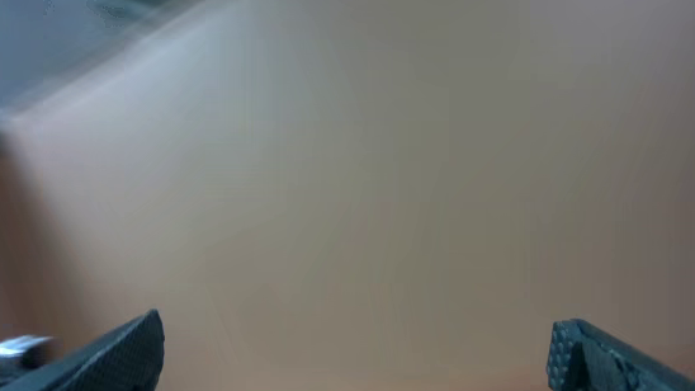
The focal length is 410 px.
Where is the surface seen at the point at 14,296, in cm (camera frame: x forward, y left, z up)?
(88.4, 69.4, -21.0)

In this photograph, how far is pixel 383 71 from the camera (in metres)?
0.624

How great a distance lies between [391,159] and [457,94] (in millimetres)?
138

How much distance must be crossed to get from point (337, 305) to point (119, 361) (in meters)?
0.652

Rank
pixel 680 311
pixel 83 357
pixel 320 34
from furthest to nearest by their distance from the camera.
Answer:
pixel 320 34, pixel 680 311, pixel 83 357

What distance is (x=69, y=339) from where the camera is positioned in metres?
0.938

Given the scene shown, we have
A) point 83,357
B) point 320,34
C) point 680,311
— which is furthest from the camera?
point 320,34

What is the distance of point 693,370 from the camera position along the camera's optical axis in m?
0.470

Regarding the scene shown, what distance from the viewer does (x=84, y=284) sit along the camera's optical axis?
3.135 feet

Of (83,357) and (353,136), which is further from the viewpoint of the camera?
(353,136)

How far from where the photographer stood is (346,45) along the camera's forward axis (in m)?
0.641

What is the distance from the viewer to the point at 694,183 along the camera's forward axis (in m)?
0.493

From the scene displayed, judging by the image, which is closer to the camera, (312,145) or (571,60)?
(571,60)

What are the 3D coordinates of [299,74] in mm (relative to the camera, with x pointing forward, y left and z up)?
(679, 78, 200)

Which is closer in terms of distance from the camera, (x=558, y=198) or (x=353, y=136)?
(x=558, y=198)

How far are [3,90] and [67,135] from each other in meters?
1.090

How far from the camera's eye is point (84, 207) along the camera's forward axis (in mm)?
920

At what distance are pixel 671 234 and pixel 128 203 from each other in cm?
94.2

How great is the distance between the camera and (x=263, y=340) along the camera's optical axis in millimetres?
784

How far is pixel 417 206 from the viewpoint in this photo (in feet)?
2.077

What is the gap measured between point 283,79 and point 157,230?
41.2 cm

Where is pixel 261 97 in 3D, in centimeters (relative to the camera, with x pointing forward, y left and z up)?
(71.2, 14.7, 17.0)

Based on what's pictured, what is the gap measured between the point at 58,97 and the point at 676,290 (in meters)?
1.172
